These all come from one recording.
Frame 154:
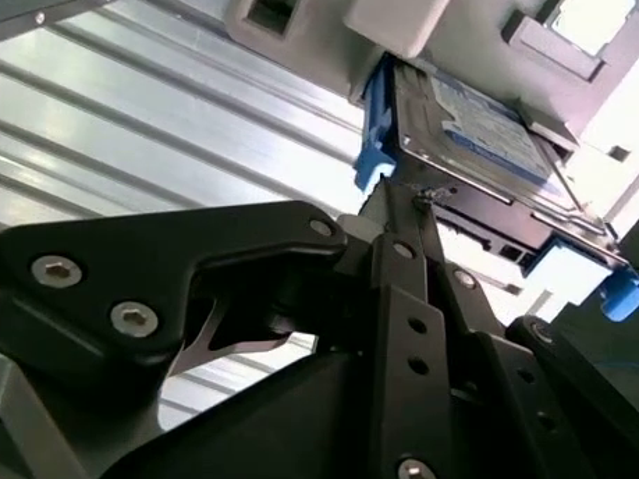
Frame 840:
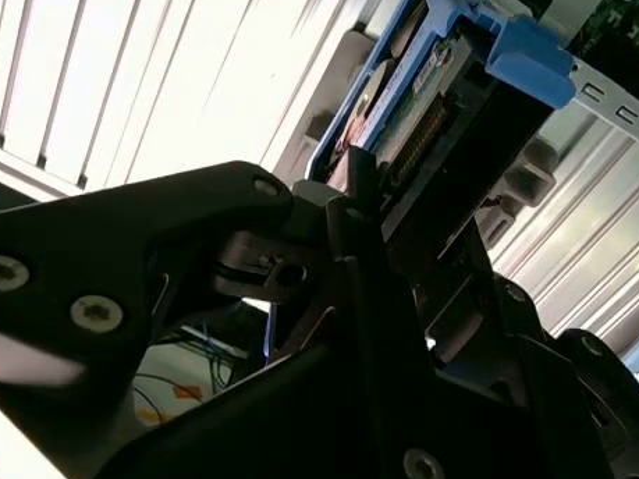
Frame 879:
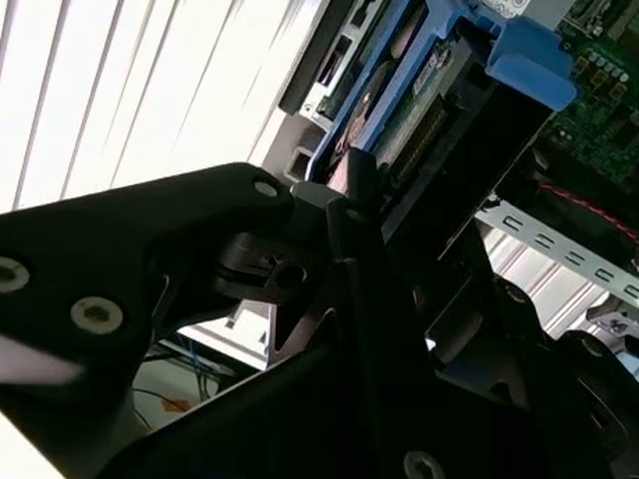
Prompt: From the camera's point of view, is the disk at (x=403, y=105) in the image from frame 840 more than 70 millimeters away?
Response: yes

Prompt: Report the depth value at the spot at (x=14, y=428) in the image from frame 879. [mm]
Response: roughly 66 millimeters

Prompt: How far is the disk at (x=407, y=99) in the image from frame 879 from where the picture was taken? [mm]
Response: roughly 159 millimeters

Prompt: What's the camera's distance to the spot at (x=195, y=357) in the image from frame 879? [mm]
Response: roughly 1473 millimeters

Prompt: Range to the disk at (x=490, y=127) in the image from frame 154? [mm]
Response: roughly 257 millimeters

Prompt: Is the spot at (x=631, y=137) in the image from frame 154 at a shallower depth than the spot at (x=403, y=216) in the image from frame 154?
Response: no

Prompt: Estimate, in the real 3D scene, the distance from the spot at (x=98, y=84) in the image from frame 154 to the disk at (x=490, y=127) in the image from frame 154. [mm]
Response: roughly 238 millimeters

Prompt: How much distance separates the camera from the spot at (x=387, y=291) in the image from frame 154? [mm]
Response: roughly 98 millimeters

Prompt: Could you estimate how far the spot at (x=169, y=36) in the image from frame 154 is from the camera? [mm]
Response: roughly 327 millimeters

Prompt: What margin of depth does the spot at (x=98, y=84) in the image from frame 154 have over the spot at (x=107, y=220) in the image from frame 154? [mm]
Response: roughly 257 millimeters

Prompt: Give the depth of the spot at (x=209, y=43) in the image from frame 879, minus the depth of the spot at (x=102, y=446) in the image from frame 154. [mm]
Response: 376 millimeters

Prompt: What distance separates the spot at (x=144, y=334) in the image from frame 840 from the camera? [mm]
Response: roughly 73 millimeters

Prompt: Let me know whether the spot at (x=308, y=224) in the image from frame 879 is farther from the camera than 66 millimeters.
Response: yes

